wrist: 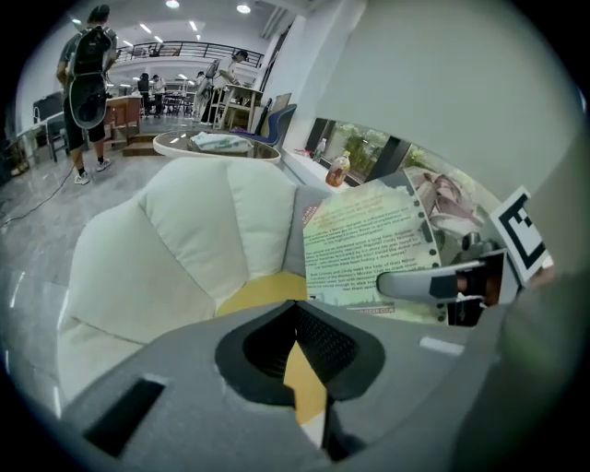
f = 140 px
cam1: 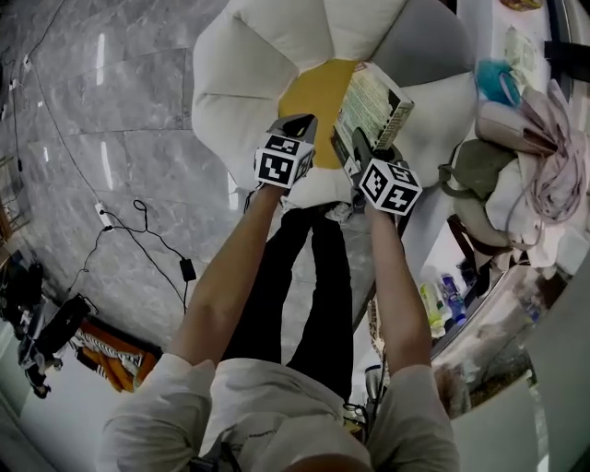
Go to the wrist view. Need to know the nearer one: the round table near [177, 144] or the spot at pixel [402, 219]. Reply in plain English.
Closer: the spot at pixel [402, 219]

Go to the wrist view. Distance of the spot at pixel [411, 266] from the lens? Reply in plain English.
Looks like 11.6 centimetres.

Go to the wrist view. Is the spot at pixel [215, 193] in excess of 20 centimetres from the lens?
Yep

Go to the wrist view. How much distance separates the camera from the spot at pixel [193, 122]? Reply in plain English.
194.5 centimetres or so.

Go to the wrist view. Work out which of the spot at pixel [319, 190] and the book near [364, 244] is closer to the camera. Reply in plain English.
Pretty sure it's the book near [364, 244].

